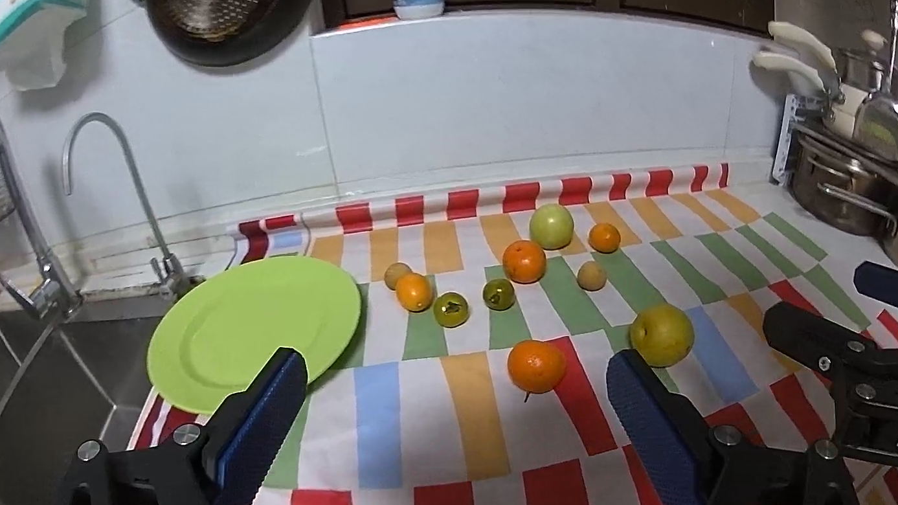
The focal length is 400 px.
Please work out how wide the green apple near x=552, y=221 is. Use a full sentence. The breadth of the green apple near x=552, y=221 is about 4.8 cm.
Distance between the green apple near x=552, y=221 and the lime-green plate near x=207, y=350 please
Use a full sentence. The distance of the green apple near x=552, y=221 from the lime-green plate near x=207, y=350 is about 37.0 cm.
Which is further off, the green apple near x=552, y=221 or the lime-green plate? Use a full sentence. Comparing the green apple near x=552, y=221 with the lime-green plate, the object at greater depth is the green apple.
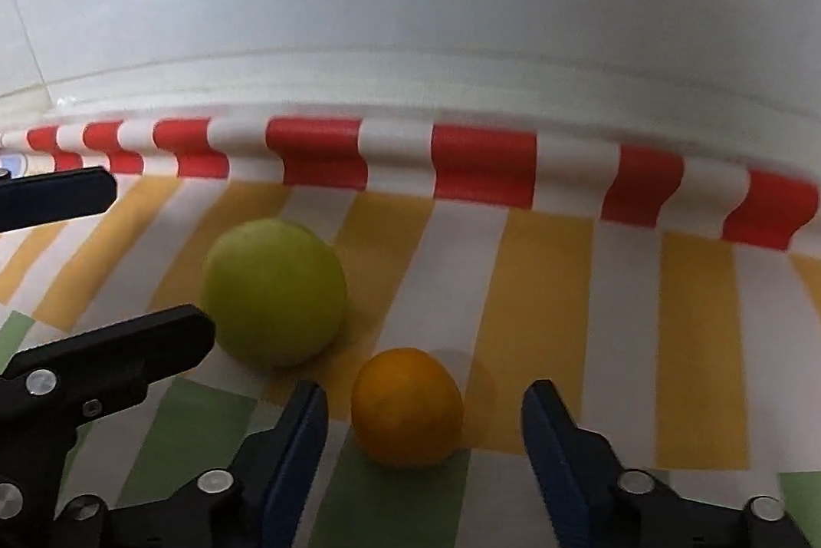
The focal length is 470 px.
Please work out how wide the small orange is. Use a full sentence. The breadth of the small orange is about 3.0 cm.
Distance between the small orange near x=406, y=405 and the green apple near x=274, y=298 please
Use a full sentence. The distance of the small orange near x=406, y=405 from the green apple near x=274, y=298 is about 5.0 cm.
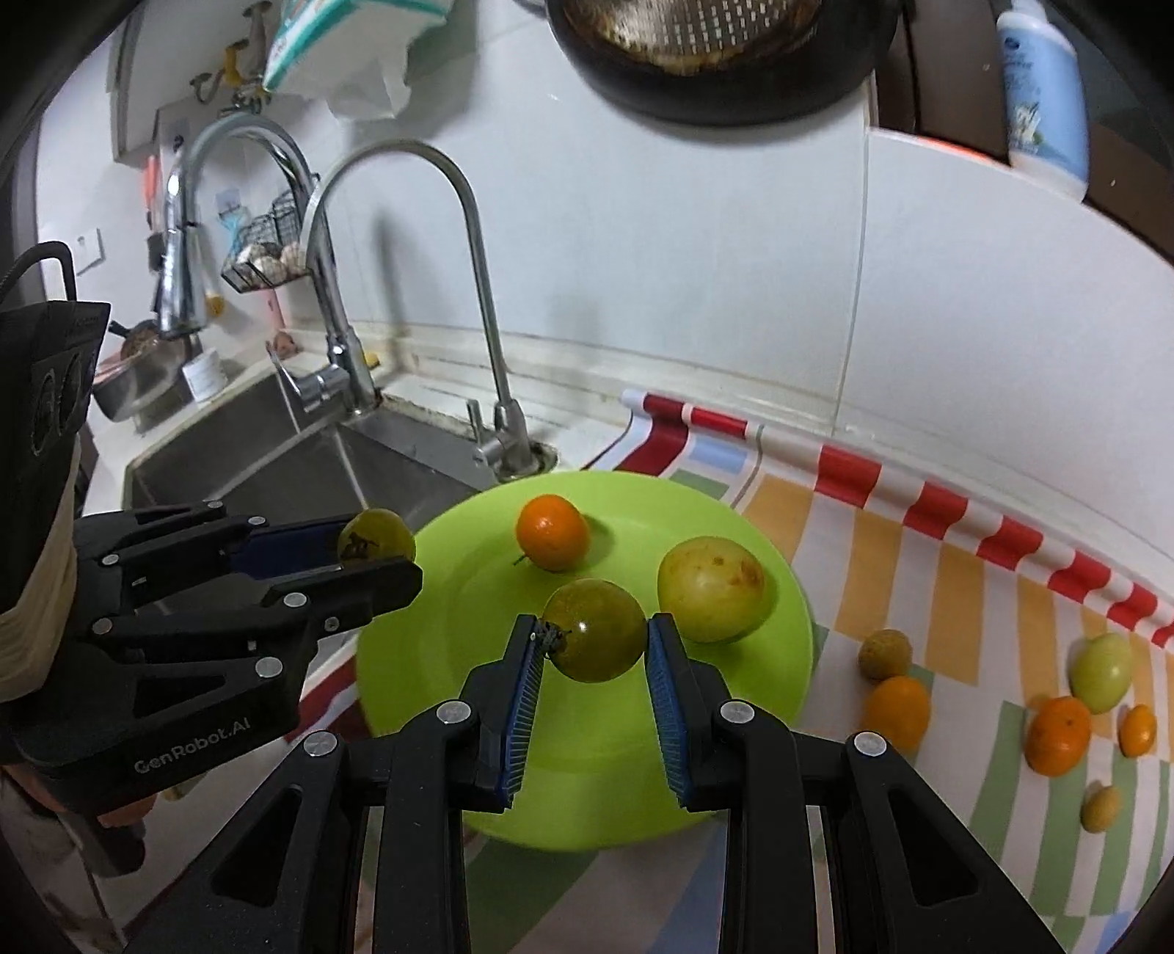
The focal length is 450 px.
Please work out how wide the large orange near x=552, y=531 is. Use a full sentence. The breadth of the large orange near x=552, y=531 is about 4.1 cm.
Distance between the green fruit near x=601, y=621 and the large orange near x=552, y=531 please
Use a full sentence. The distance of the green fruit near x=601, y=621 from the large orange near x=552, y=531 is about 12.4 cm.
